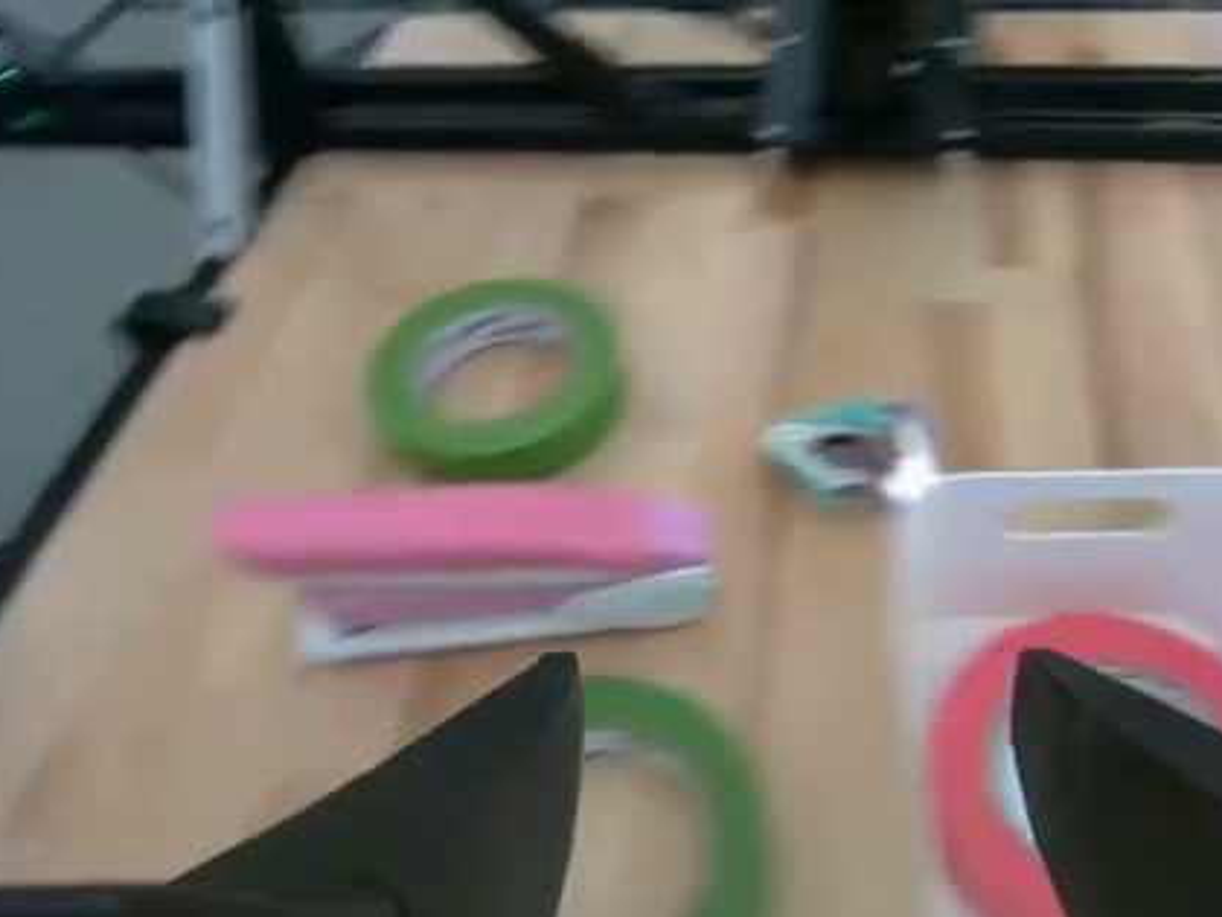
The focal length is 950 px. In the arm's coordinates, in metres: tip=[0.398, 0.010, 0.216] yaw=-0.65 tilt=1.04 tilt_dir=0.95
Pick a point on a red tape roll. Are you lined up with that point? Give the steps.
Red tape roll: pixel (999, 874)
Where the gripper would land if it went straight down: below the picture
Gap right in the picture ≈ 0.063 m
Gap up in the picture ≈ 0.044 m
Picture right, in the arm's axes = (cos(yaw), sin(yaw)) = (cos(-0.65), sin(-0.65)) = (0.796, -0.605)
Picture up, in the arm's axes = (-sin(yaw), cos(yaw)) = (0.605, 0.796)
Move = gap right × picture right + gap up × picture up = 0.063 × (0.796, -0.605) + 0.044 × (0.605, 0.796) = (0.077, -0.003) m
Target = tip + move = (0.398, 0.010) + (0.077, -0.003) = (0.475, 0.007) m
Distance to move = √(0.077² + (-0.003)²) = 0.077 m
Lined up (within 0.02 m)? 0.077 ≥ 0.02, so no
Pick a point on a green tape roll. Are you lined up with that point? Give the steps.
Green tape roll: pixel (528, 446)
Where the gripper would land if it went straight down: below the picture
Gap right in the picture ≈ -0.106 m
Gap up in the picture ≈ 0.234 m
Picture right, in the arm's axes = (cos(yaw), sin(yaw)) = (cos(-0.65), sin(-0.65)) = (0.796, -0.605)
Picture up, in the arm's axes = (-sin(yaw), cos(yaw)) = (0.605, 0.796)
Move = gap right × picture right + gap up × picture up = -0.106 × (0.796, -0.605) + 0.234 × (0.605, 0.796) = (0.057, 0.250) m
Target = tip + move = (0.398, 0.010) + (0.057, 0.250) = (0.455, 0.260) m
Distance to move = √(0.057² + 0.250²) = 0.256 m
Lined up (within 0.02 m)? 0.256 ≥ 0.02, so no
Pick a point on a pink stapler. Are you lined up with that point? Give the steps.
Pink stapler: pixel (429, 569)
Where the gripper would land if it went straight down: below the picture
Gap right in the picture ≈ -0.122 m
Gap up in the picture ≈ 0.144 m
Picture right, in the arm's axes = (cos(yaw), sin(yaw)) = (cos(-0.65), sin(-0.65)) = (0.796, -0.605)
Picture up, in the arm's axes = (-sin(yaw), cos(yaw)) = (0.605, 0.796)
Move = gap right × picture right + gap up × picture up = -0.122 × (0.796, -0.605) + 0.144 × (0.605, 0.796) = (-0.010, 0.188) m
Target = tip + move = (0.398, 0.010) + (-0.010, 0.188) = (0.388, 0.198) m
Distance to move = √((-0.010)² + 0.188²) = 0.188 m
Lined up (within 0.02 m)? 0.188 ≥ 0.02, so no
